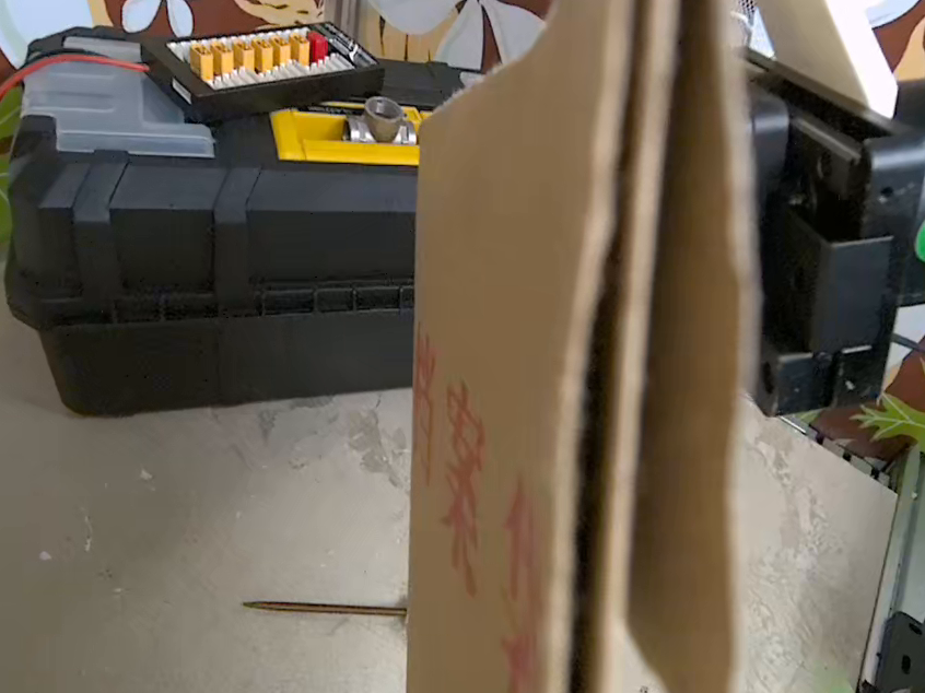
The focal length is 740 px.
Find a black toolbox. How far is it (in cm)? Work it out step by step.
Location: (209, 275)
Edge pixels: (206, 404), (214, 125)
Apparent span = √((214 − 206)² + (404 − 125)²) = 279 px
Actual span ≈ 18.3 cm
Depth = focal length × actual span ÷ apparent span = 740 × 18.3 ÷ 279 = 48.5 cm
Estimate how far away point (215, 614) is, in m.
0.439
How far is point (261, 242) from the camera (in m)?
0.453
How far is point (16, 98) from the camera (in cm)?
57.2
